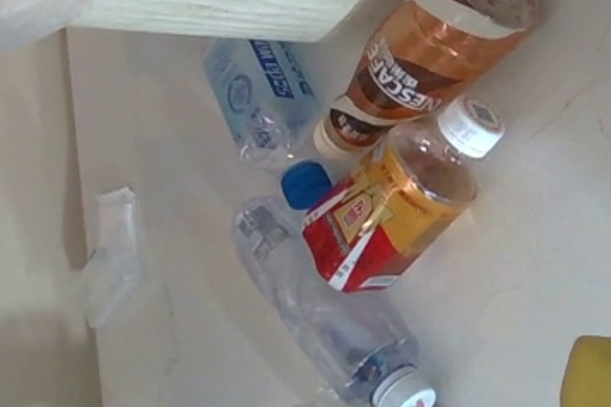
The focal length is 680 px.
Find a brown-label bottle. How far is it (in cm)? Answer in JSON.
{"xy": [471, 9], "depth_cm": 31.1}
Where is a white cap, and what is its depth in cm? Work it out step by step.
Position in the image: (471, 127)
Edges: (450, 105), (492, 147)
Span in the image = √((492 - 450)² + (147 - 105)²) = 59 px
True span ≈ 2.9 cm
Depth = focal length · true span / span in the image = 680 · 2.9 / 59 = 33.4 cm
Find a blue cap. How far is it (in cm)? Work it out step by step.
Position in the image: (305, 183)
Edges: (284, 197), (326, 173)
Span in the image = √((326 - 284)² + (197 - 173)²) = 48 px
True span ≈ 3.2 cm
Depth = focal length · true span / span in the image = 680 · 3.2 / 48 = 45.3 cm
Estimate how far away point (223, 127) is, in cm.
59.6
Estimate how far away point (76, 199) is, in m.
0.944
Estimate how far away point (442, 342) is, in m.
0.389
